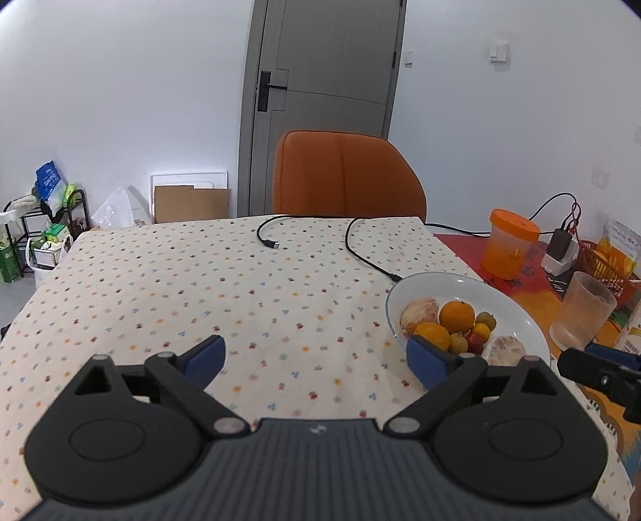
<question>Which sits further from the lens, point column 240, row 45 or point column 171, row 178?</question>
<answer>point column 171, row 178</answer>
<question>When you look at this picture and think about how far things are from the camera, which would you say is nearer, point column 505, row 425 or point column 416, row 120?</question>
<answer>point column 505, row 425</answer>
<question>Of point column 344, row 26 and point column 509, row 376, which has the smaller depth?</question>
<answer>point column 509, row 376</answer>
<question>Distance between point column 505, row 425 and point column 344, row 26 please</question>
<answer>1.9 m</answer>
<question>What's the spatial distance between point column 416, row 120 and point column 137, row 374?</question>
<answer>1.7 m</answer>
